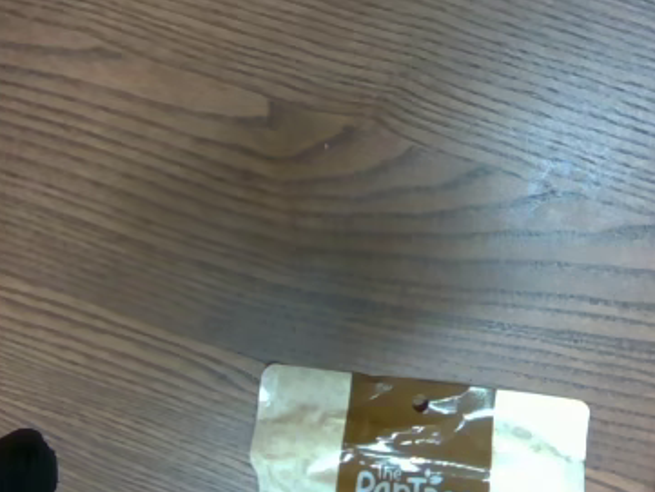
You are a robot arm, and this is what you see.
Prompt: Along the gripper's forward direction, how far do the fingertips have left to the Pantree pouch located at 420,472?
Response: 12.9 centimeters.

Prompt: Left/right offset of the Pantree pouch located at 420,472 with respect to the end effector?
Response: 3.0 centimeters right.

